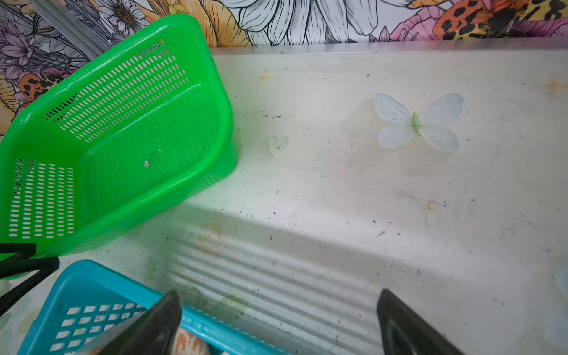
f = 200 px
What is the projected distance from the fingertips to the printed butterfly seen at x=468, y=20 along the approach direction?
28.3cm

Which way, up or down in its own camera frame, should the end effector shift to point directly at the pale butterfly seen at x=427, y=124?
up

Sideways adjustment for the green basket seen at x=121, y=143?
left by 30.6cm

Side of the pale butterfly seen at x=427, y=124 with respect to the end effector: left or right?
right

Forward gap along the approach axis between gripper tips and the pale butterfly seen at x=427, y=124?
19.8cm

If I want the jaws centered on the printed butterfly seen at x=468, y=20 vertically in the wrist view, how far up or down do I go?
up by 15.8cm

